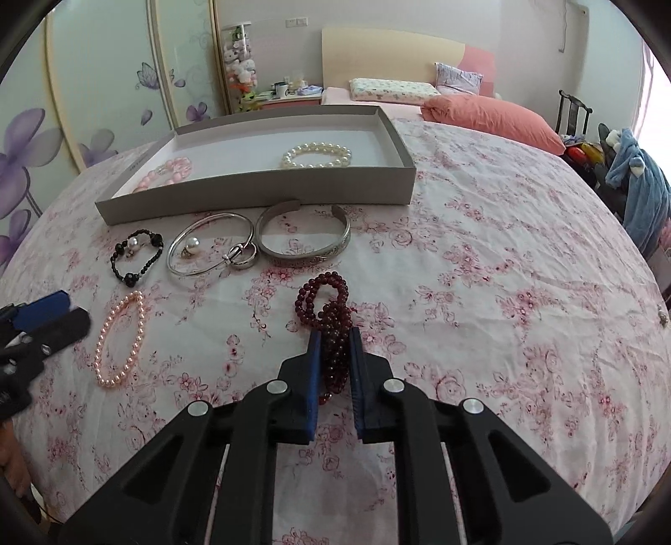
**Question:** How far from the camera would you say point column 391, row 428 is?
Options: 3.5 centimetres | 6.0 centimetres
**Answer:** 6.0 centimetres

**Question:** what depth is point column 392, row 491 at
Options: 5.2 centimetres | 7.9 centimetres
**Answer:** 7.9 centimetres

**Question:** Can you tell how far point column 452, row 337 is from the camera?
Options: 19.2 centimetres | 12.7 centimetres | 5.6 centimetres | 8.4 centimetres
**Answer:** 12.7 centimetres

**Question:** Estimate how far point column 392, row 491 lies from point column 452, row 337 in the physical scene.
Options: 37.5 centimetres | 8.5 centimetres | 17.9 centimetres
**Answer:** 8.5 centimetres

